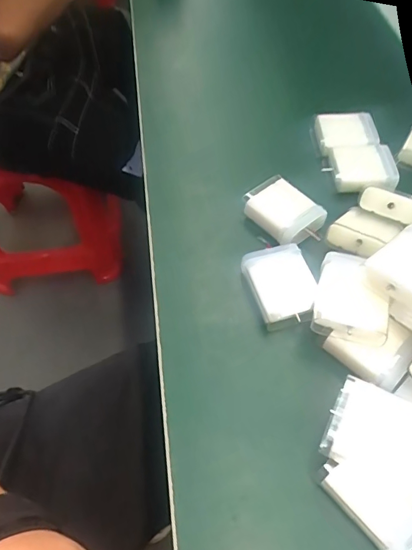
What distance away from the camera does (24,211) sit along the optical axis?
4.815ft

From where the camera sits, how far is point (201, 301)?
29.9 centimetres

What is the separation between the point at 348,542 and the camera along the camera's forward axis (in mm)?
222

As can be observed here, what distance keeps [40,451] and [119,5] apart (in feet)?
1.59

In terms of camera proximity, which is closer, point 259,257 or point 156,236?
point 259,257

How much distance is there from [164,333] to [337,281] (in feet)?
0.37

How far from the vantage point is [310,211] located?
0.32 m

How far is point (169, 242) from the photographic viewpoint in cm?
32.7

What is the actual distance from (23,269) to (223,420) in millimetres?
949

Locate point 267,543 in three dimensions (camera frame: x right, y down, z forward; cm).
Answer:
(3.1, 13.4, 22.3)

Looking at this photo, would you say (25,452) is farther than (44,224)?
No

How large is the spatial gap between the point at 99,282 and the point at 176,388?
92.7 centimetres

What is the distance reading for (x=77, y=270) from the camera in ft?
3.67

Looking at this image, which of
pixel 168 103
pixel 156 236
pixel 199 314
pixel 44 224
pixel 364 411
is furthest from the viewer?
pixel 44 224

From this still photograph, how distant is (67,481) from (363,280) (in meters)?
0.29

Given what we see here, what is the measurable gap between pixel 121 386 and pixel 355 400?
0.26m

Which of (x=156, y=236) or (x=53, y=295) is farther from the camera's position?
(x=53, y=295)

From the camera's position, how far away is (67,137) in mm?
707

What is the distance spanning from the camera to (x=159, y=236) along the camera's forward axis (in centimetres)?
33.1

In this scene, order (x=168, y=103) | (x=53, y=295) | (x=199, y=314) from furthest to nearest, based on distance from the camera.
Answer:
(x=53, y=295) > (x=168, y=103) > (x=199, y=314)

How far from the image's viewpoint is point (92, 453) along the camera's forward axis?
391 millimetres

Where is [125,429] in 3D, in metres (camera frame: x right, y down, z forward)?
(-0.074, 0.140, 0.403)

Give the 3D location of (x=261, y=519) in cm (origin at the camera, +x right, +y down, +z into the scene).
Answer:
(2.9, 12.6, 22.9)
